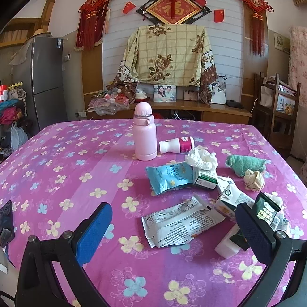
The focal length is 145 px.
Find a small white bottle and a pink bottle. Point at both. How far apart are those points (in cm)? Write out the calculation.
Small white bottle: pixel (176, 145), depth ≈ 44.8 cm
Pink bottle: pixel (145, 134), depth ≈ 38.7 cm
Difference across the image ≈ 9.2 cm
Depth difference = 44.8 - 38.7 = 6.1 cm
Total distance = √(difference across the image² + depth difference²) = √(9.2² + 6.1²) = 11.0 cm
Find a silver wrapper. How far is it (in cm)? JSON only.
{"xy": [180, 223], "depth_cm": 22.6}
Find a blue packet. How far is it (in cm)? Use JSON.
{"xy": [169, 176], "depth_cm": 31.0}
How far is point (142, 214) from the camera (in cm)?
26.9
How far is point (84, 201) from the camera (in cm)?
28.1
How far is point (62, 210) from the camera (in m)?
0.25
